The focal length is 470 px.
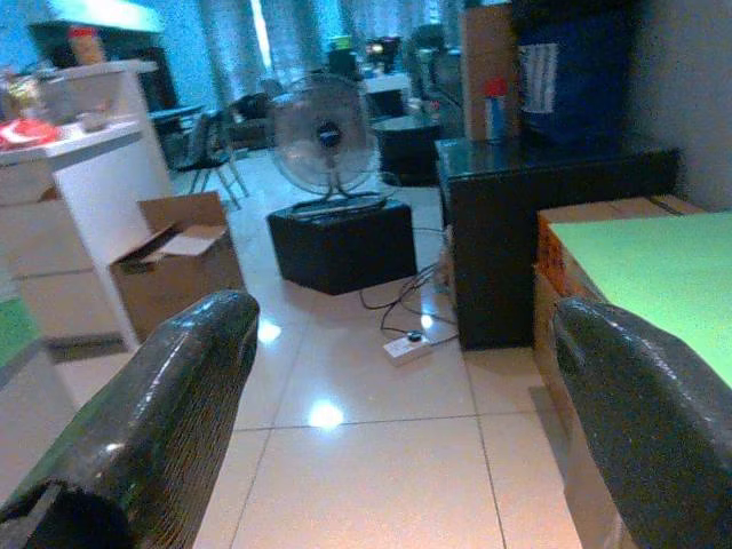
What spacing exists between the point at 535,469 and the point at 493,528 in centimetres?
15.7

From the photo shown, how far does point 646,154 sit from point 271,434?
1075mm

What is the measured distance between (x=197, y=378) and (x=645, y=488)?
0.07 metres

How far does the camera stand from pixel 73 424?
61mm

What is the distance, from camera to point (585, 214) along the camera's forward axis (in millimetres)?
1002

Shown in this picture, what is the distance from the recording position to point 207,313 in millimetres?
83

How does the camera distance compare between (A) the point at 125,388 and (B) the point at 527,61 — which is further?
(B) the point at 527,61

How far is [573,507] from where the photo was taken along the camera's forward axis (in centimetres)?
82.5

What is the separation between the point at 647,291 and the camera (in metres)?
0.55

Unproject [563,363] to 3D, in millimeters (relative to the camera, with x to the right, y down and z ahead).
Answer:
(41, 17, 97)

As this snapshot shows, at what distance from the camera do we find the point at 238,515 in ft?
3.08

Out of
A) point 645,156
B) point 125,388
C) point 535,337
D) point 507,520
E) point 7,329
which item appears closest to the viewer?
point 125,388

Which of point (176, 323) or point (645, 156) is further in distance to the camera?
point (645, 156)

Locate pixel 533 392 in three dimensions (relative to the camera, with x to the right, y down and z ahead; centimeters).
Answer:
(38.9, 27.0, 110.7)

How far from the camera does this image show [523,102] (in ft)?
4.21

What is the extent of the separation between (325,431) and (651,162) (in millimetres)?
963

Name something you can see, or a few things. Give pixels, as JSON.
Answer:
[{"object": "dark cabinet", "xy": [494, 252]}, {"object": "black box", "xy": [333, 217]}]

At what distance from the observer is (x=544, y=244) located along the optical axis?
102.5 centimetres
